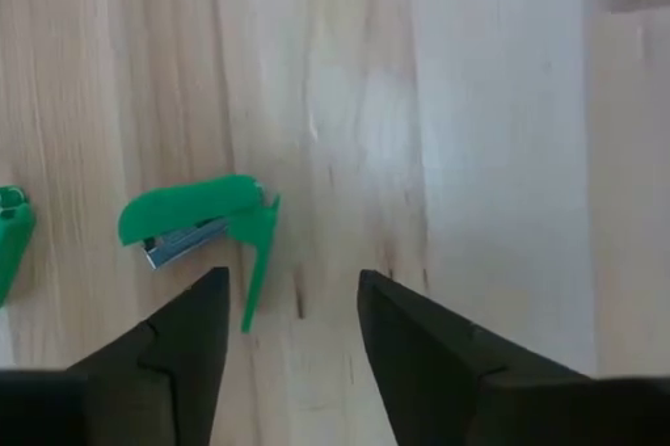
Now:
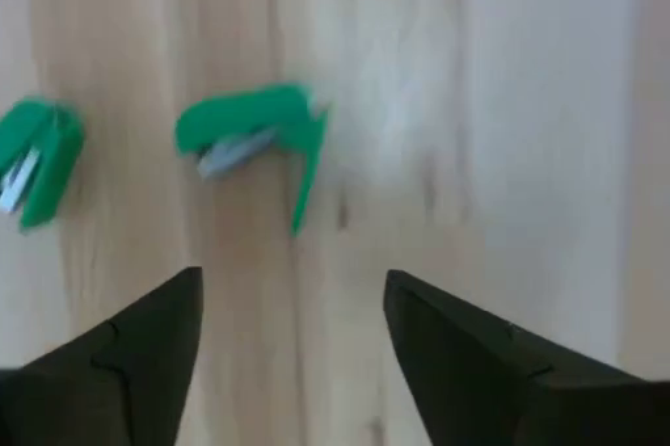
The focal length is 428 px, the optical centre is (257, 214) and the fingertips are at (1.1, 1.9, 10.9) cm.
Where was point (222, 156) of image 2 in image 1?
[173, 247]
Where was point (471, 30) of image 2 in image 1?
[425, 109]
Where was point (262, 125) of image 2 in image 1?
[214, 213]
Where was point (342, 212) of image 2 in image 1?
[300, 303]
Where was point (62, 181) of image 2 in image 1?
[11, 269]
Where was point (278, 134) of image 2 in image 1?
[231, 222]
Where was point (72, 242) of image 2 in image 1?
[22, 330]
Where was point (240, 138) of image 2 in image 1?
[191, 227]
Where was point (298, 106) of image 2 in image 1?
[250, 194]
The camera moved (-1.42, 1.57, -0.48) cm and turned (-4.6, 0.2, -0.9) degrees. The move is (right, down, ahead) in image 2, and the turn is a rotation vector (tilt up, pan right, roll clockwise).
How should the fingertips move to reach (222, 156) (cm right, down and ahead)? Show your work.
Match in image 1: (173, 247)
Lens distortion: small
With the camera's turn undone = (173, 247) rotated by (4.6, -0.2, 0.9) degrees = (171, 211)
Disparity in y = 211 - 156 = 55 px
Pixels from centre = 211 - 214 = -3 px
Depth = (focal length · move down - pixels from centre · move ahead) / disparity = (428 · 1.57 - (-3) · (-0.48)) / 55 = (671.96 - 1.44) / 55 = 670.52 / 55 = 12.2 cm
Right of the camera = (x - centre x) · depth / focal length = (222 - 257) · 12.2 / 428 = -1.0 cm
Down from the camera = (y - centre y) · depth / focal length = (156 - 214) · 12.2 / 428 = -1.7 cm
From the fingertips = (right, down, depth) - fingertips = (-1.0, -1.7, 12.2) - (1.1, 1.9, 10.9) = (-2.1, -3.6, 1.3) cm
Between the fingers? no
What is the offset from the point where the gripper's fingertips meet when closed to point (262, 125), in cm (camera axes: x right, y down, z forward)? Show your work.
Match in image 1: (214, 213)
Lens distortion: small
With the camera's turn undone = (214, 213) rotated by (4.6, -0.2, 0.9) degrees = (213, 178)
Disparity in y = 178 - 125 = 53 px
Pixels from centre = 178 - 214 = -36 px
Depth = (focal length · move down - pixels from centre · move ahead) / disparity = (428 · 1.57 - (-36) · (-0.48)) / 53 = (671.96 - 17.28) / 53 = 654.68 / 53 = 12.4 cm
Right of the camera = (x - centre x) · depth / focal length = (262 - 257) · 12.4 / 428 = 0.1 cm
Down from the camera = (y - centre y) · depth / focal length = (125 - 214) · 12.4 / 428 = -2.6 cm
From the fingertips = (right, down, depth) - fingertips = (0.1, -2.6, 12.4) - (1.1, 1.9, 10.9) = (-1.0, -4.5, 1.5) cm
Between the fingers? no
